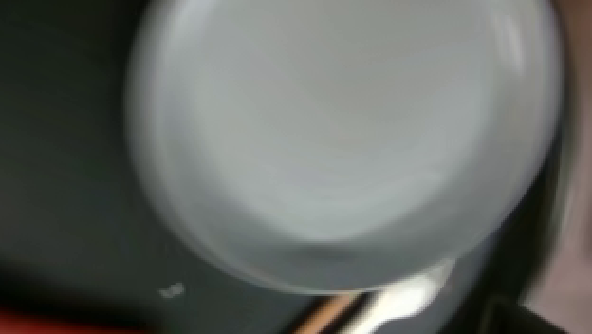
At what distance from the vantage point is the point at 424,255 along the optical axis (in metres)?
0.337

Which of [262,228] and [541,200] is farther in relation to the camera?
[541,200]

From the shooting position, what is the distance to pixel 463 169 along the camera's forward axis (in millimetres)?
323

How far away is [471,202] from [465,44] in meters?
0.085

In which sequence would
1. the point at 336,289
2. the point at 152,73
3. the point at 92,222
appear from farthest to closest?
the point at 336,289 > the point at 92,222 > the point at 152,73

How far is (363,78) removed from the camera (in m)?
0.286

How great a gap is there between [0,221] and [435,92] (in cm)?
21.3

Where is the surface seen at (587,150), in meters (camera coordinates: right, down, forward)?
(0.151, -0.009, 0.340)

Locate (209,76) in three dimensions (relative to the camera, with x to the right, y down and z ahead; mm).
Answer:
(-38, -39, 263)

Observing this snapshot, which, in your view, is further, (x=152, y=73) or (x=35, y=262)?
(x=35, y=262)

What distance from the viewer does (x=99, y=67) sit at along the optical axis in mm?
261

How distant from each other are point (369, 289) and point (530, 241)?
90 mm

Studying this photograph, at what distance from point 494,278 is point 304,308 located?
10.4 centimetres

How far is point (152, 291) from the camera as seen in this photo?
308 millimetres

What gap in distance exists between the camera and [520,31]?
29.4 centimetres

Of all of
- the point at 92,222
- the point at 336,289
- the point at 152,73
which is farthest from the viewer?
the point at 336,289

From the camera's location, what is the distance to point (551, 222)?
0.347m

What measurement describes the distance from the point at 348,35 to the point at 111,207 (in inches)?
5.34

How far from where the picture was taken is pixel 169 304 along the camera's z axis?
31.3 cm

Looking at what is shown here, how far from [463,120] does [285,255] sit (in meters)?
0.110

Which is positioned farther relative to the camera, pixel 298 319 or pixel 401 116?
pixel 298 319

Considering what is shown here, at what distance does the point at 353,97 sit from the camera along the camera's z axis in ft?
0.946

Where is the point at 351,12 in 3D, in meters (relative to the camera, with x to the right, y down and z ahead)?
(0.024, -0.069, 0.272)
